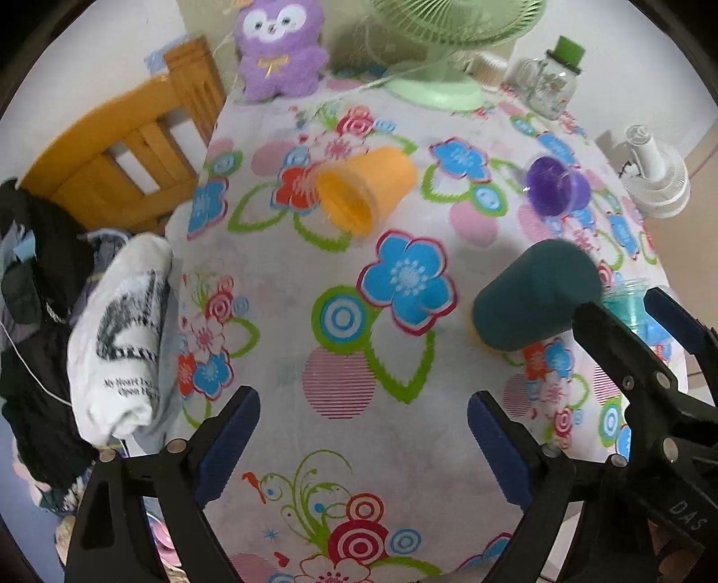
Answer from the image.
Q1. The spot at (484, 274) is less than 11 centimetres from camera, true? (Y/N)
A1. N

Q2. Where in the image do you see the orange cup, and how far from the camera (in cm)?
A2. (364, 193), 18.5 centimetres

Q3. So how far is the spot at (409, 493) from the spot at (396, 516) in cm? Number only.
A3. 2.4

